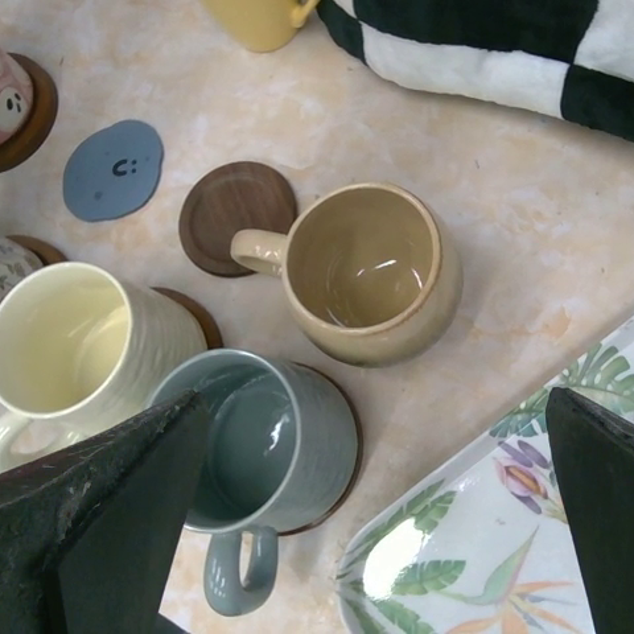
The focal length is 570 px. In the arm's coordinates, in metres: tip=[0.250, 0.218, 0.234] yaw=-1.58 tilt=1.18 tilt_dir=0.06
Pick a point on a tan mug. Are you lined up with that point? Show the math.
Tan mug: at (365, 263)
Going straight down, the gripper lands at: (436, 459)
Gap right in the picture: about -0.042 m
Gap up in the picture: about 0.121 m
Picture right, in the arm's axes = (cos(yaw), sin(yaw)) = (cos(-1.58), sin(-1.58)) = (-0.009, -1.000)
Picture up, in the arm's axes = (-sin(yaw), cos(yaw)) = (1.000, -0.009)
Move = gap right * picture right + gap up * picture up = -0.042 * (-0.009, -1.000) + 0.121 * (1.000, -0.009) = (0.121, 0.041) m
Target = tip + move = (0.250, 0.218) + (0.121, 0.041) = (0.371, 0.259) m
Distance to move = sqrt(0.121^2 + 0.041^2) = 0.128 m
Lined up (within 0.02 m)? 0.128 >= 0.02, so no
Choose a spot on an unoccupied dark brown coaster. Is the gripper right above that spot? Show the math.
Unoccupied dark brown coaster: at (241, 198)
Going straight down, the gripper lands at: (436, 459)
Gap right in the picture: about -0.139 m
Gap up in the picture: about 0.185 m
Picture right, in the arm's axes = (cos(yaw), sin(yaw)) = (cos(-1.58), sin(-1.58)) = (-0.009, -1.000)
Picture up, in the arm's axes = (-sin(yaw), cos(yaw)) = (1.000, -0.009)
Move = gap right * picture right + gap up * picture up = -0.139 * (-0.009, -1.000) + 0.185 * (1.000, -0.009) = (0.186, 0.137) m
Target = tip + move = (0.250, 0.218) + (0.186, 0.137) = (0.436, 0.355) m
Distance to move = sqrt(0.186^2 + 0.137^2) = 0.231 m
Lined up (within 0.02 m)? 0.231 >= 0.02, so no
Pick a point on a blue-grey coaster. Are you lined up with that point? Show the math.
Blue-grey coaster: at (112, 171)
Going straight down, the gripper lands at: (436, 459)
Gap right in the picture: about -0.249 m
Gap up in the picture: about 0.220 m
Picture right, in the arm's axes = (cos(yaw), sin(yaw)) = (cos(-1.58), sin(-1.58)) = (-0.009, -1.000)
Picture up, in the arm's axes = (-sin(yaw), cos(yaw)) = (1.000, -0.009)
Move = gap right * picture right + gap up * picture up = -0.249 * (-0.009, -1.000) + 0.220 * (1.000, -0.009) = (0.222, 0.247) m
Target = tip + move = (0.250, 0.218) + (0.222, 0.247) = (0.472, 0.465) m
Distance to move = sqrt(0.222^2 + 0.247^2) = 0.332 m
Lined up (within 0.02 m)? 0.332 >= 0.02, so no
